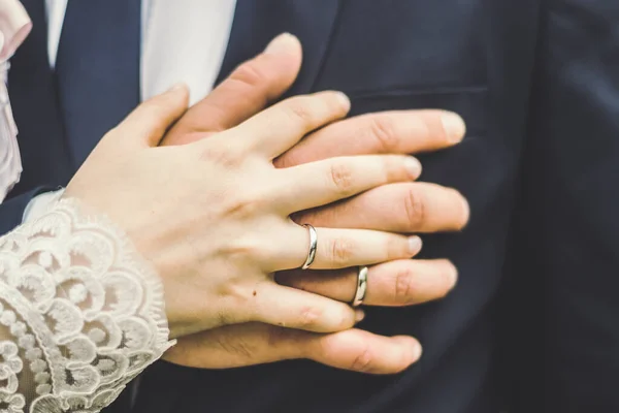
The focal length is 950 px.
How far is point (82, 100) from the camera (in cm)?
49.7
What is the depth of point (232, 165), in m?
0.451
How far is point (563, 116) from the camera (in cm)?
45.0
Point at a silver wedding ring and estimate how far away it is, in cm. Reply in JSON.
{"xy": [311, 246], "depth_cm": 44.8}
